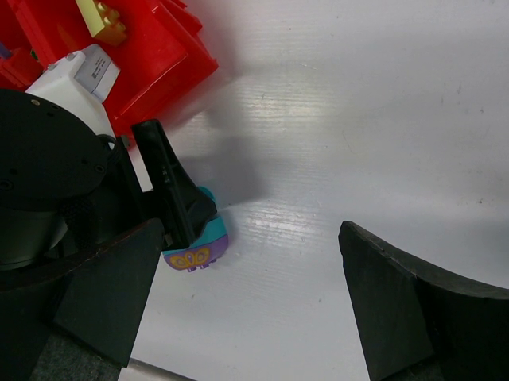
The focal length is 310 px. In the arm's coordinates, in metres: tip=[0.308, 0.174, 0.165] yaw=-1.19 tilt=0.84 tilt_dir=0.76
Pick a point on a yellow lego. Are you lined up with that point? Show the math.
Yellow lego: pixel (105, 27)
Where the gripper would land if lowered vertically: (318, 191)
Gap right in the image ≈ -0.205 m
Gap up in the image ≈ 0.158 m
Image right, in the arm's axes = (cos(yaw), sin(yaw)) = (cos(-1.19), sin(-1.19)) = (0.372, -0.928)
Image up, in the arm's axes = (-sin(yaw), cos(yaw)) = (0.928, 0.372)
Move = gap right · image right + gap up · image up = -0.205 · (0.372, -0.928) + 0.158 · (0.928, 0.372) = (0.070, 0.249) m
Target = tip + move = (0.308, 0.174) + (0.070, 0.249) = (0.378, 0.423) m
Distance to move = √(0.070² + 0.249²) = 0.259 m
Lined up (within 0.02 m)? 0.259 ≥ 0.02, so no
